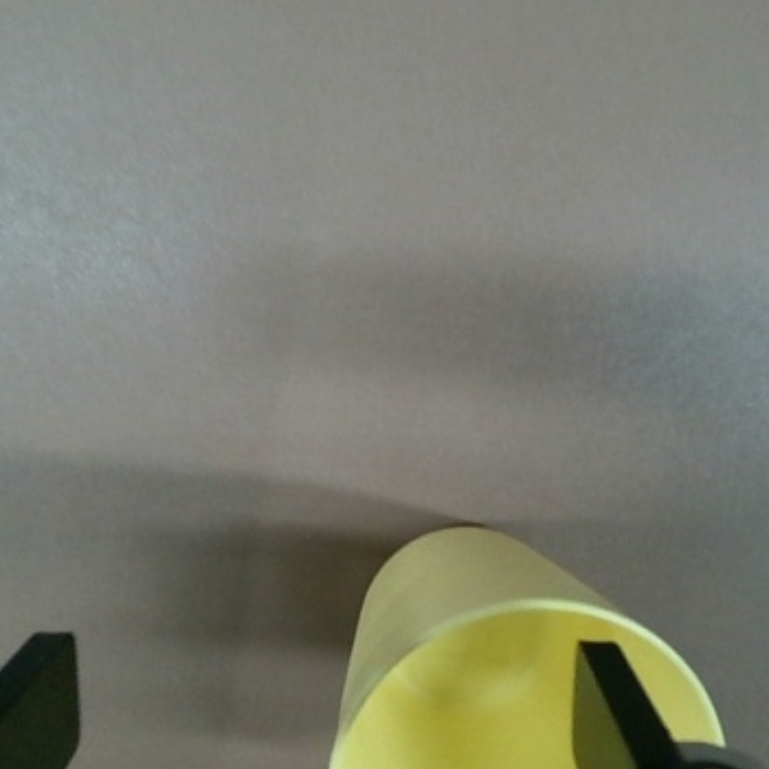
wrist view, fingers at the cup @ (484,710), up or down? Answer in a sentence.
Answer: Judging by the wrist camera, the tool tip reaches alignment with the cup @ (484,710) by moving down.
Would the gripper have to move left or right to meet the cup @ (484,710)? Answer in a sentence.
Answer: With respect to the fingers, the cup @ (484,710) is located on the right.
Question for the scene: gripper goes 20 cm ahead in its facing direction — is the cup @ (484,710) still beyond it? Reply YES or NO.
Answer: NO
